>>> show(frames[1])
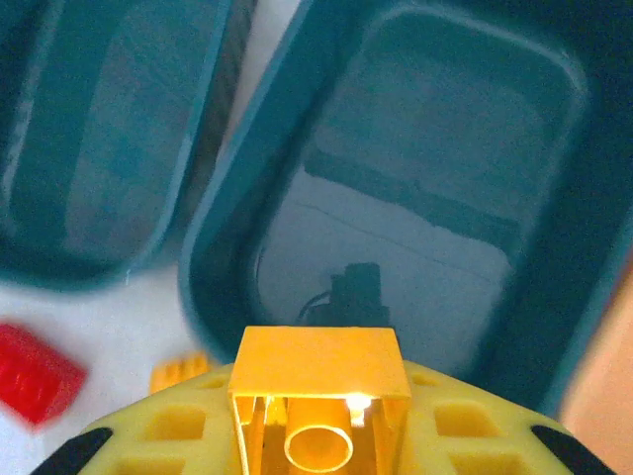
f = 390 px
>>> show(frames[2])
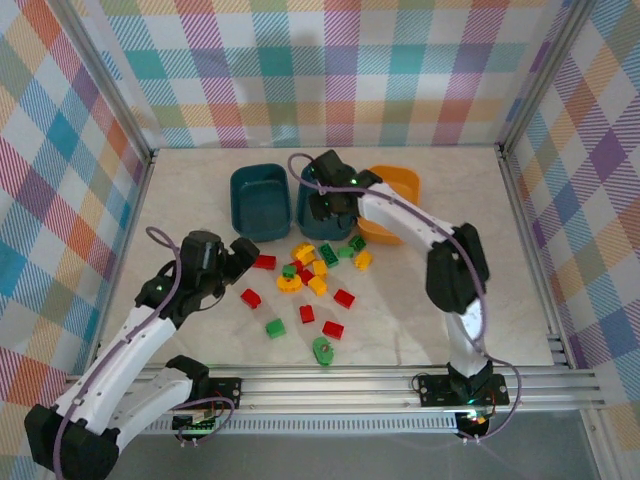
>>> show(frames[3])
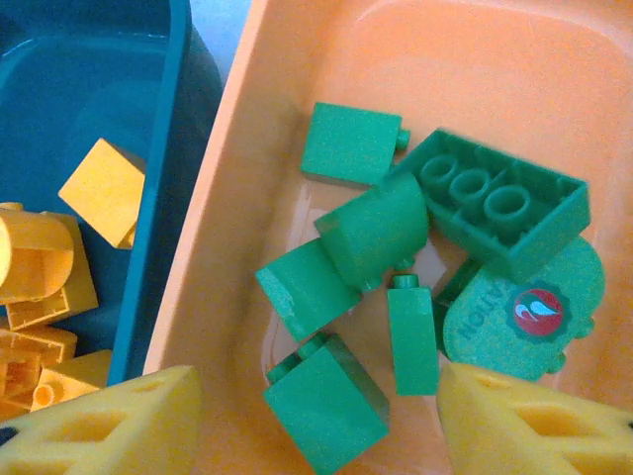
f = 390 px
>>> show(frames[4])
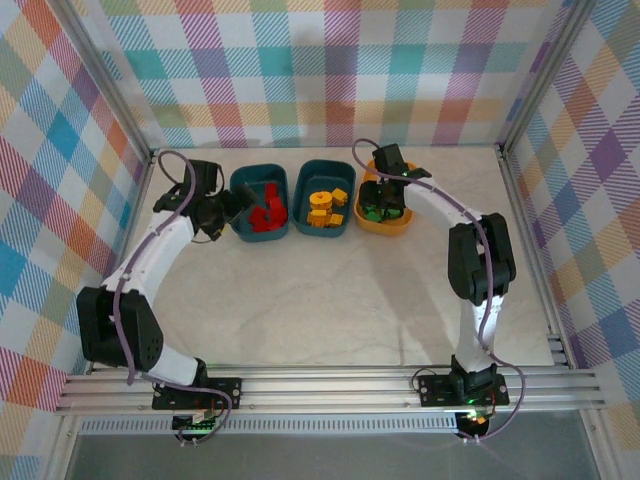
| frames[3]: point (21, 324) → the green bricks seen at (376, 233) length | 6.6 in. |
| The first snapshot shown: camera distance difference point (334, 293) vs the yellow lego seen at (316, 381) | 6.0 in. |
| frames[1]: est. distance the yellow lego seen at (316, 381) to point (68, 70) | 11.2 in. |
